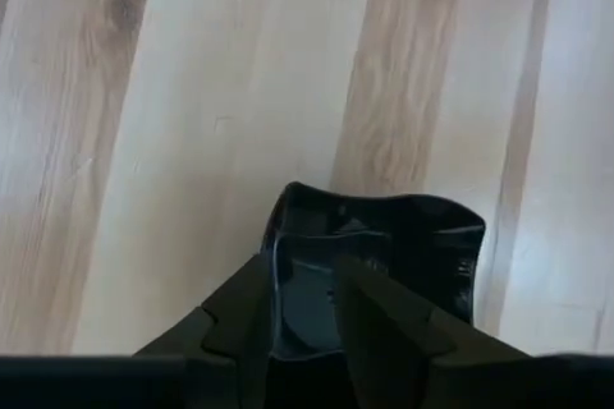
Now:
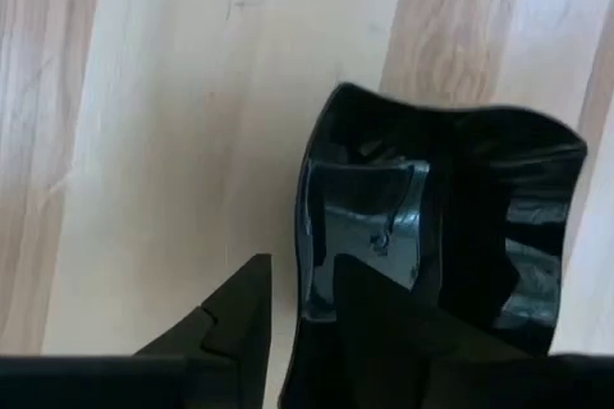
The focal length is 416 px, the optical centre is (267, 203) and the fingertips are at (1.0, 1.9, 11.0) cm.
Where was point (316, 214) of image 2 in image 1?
[281, 273]
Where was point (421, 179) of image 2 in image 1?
[368, 244]
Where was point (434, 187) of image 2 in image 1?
[378, 250]
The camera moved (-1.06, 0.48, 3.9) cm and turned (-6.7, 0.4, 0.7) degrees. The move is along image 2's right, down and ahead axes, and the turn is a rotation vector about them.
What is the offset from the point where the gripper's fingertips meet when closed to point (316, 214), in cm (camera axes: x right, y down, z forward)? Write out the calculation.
In image 1: (281, 273)
Lens distortion: small
Without the rotation = (281, 273) rotated by (6.7, -0.4, -0.7) degrees = (278, 224)
Parallax in x = 278 - 316 = -38 px
Pixels from centre = 278 - 267 = 11 px
Depth = (focal length * move right - pixels from centre * move ahead) / parallax = (416 * (-1.06) - 11 * 3.9) / (-38) = (-440.96 - 42.9) / (-38) = -483.86 / (-38) = 12.7 cm
Right of the camera = (x - centre x) * depth / focal length = (316 - 267) * 12.7 / 416 = 1.5 cm
Down from the camera = (y - centre y) * depth / focal length = (214 - 203) * 12.7 / 416 = 0.3 cm
From the fingertips = (right, down, depth) - fingertips = (1.5, 0.3, 12.7) - (1.0, 1.9, 11.0) = (0.5, -1.6, 1.7) cm
Between the fingers? no
